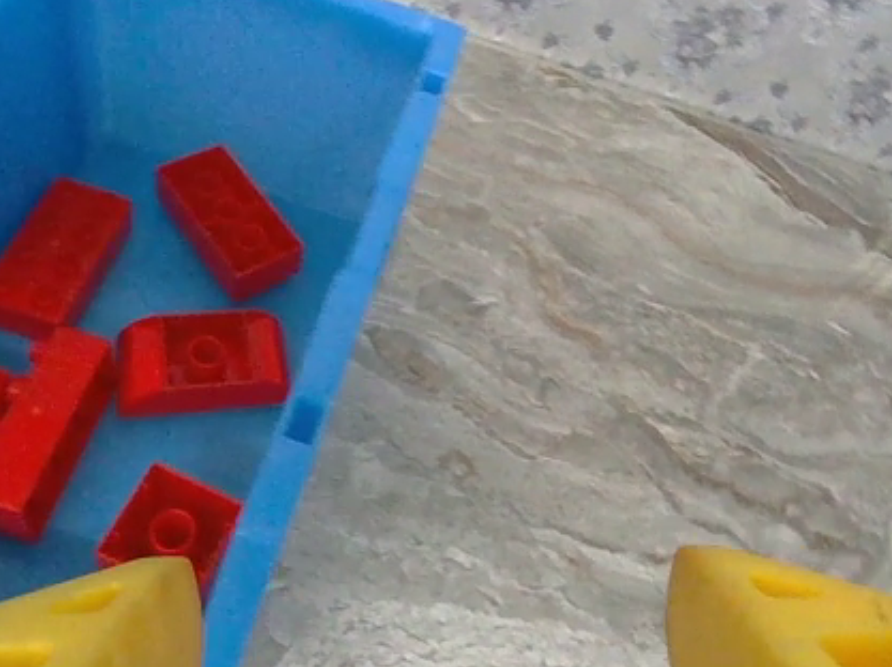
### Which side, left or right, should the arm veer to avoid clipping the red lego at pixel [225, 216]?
right

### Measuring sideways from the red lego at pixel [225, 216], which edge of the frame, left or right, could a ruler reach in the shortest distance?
left

